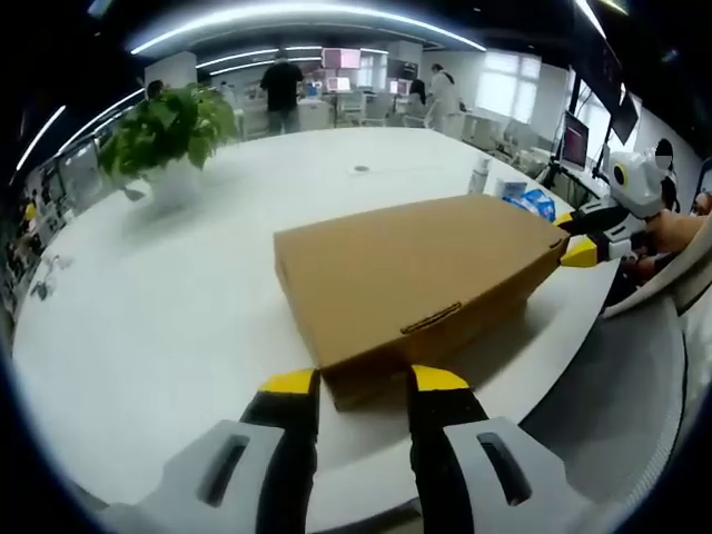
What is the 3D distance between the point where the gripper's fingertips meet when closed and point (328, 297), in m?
0.04

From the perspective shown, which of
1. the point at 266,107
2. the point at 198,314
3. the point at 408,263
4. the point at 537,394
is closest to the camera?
the point at 408,263

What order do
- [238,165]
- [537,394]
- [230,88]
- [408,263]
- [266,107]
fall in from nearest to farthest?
[408,263] < [537,394] < [238,165] < [266,107] < [230,88]

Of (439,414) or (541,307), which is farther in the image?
(541,307)

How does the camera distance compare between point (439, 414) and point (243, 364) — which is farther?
point (243, 364)

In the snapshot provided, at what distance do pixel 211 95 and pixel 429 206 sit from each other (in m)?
0.57

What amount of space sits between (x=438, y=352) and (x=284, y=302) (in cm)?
19.2

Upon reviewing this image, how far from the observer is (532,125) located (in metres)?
3.15

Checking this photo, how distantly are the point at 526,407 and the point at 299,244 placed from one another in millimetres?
279

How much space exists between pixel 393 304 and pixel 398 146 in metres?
0.82

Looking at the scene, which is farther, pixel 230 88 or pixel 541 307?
pixel 230 88

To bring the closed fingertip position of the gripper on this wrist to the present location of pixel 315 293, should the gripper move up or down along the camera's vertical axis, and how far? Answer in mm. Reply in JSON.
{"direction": "up", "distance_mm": 34}

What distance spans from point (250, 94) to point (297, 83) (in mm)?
2472

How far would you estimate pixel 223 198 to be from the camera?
45.2 cm

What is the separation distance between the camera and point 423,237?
180 millimetres

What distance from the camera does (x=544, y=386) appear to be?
184 mm

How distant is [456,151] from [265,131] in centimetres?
274.2

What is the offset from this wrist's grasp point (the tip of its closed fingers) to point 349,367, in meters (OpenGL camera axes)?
(-0.004, 0.005, 0.027)

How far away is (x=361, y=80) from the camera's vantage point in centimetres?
284.7

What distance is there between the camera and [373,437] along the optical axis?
0.16m

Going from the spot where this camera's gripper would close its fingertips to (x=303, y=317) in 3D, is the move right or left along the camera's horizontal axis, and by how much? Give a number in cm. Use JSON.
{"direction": "left", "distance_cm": 2.9}

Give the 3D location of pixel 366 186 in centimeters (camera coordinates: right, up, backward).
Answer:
(0.5, 17.3, -50.0)

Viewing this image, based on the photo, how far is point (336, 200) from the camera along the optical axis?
444 mm

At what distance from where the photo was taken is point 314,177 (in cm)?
53.0

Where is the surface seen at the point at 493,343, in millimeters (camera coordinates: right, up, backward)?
(150, -91, -232)

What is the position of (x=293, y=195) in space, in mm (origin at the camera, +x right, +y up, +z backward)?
(-148, 145, -460)

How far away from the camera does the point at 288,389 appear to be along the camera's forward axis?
0.09 metres
